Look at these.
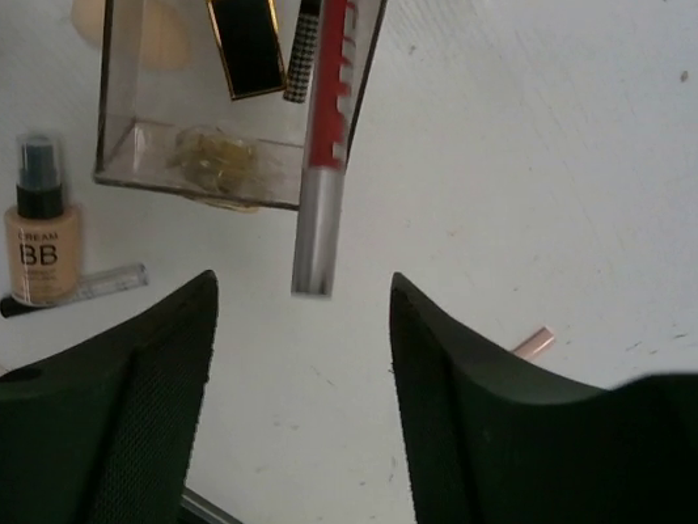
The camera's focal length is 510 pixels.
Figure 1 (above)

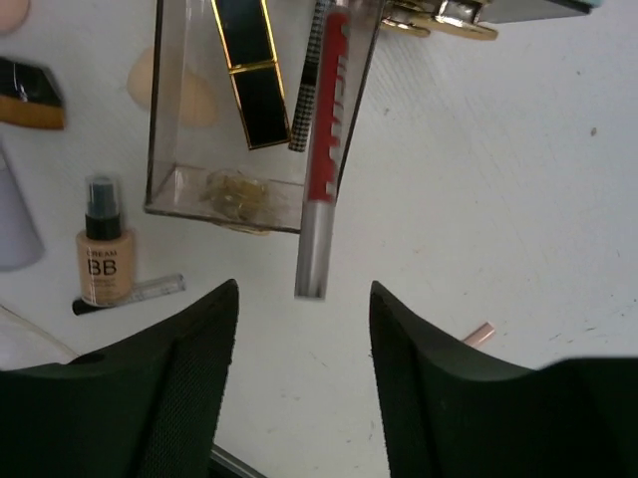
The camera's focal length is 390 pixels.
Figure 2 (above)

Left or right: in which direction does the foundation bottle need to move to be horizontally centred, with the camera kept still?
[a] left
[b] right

b

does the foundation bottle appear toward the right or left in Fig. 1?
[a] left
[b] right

a

